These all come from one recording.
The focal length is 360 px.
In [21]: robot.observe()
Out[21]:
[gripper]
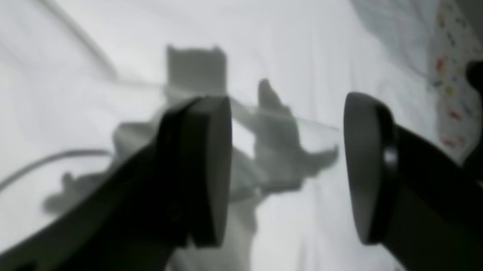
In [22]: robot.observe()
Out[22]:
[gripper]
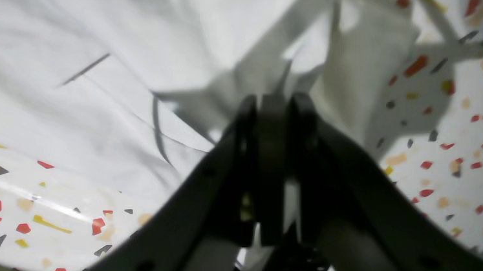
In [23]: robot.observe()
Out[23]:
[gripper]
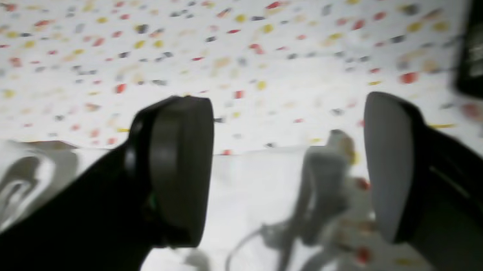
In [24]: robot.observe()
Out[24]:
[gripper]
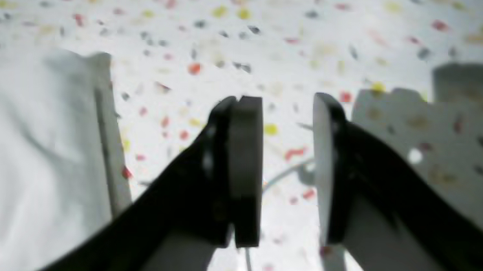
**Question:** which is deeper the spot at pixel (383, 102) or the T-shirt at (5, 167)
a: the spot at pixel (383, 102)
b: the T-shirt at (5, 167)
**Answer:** b: the T-shirt at (5, 167)

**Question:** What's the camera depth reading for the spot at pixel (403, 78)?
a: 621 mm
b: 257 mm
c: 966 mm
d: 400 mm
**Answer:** b: 257 mm

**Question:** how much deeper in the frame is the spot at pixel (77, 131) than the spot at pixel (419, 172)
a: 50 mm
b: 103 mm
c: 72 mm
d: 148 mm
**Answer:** b: 103 mm

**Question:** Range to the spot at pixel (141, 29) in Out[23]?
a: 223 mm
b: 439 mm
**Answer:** b: 439 mm

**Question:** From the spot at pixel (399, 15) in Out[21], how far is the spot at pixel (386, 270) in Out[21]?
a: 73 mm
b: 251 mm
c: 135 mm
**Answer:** b: 251 mm

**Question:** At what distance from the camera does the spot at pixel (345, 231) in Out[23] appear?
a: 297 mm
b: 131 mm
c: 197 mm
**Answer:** a: 297 mm

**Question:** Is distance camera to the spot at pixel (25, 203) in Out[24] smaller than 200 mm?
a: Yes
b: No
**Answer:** b: No

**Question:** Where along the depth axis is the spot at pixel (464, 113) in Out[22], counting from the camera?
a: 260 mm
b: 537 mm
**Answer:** a: 260 mm

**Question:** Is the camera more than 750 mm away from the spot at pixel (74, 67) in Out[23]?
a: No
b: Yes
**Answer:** a: No

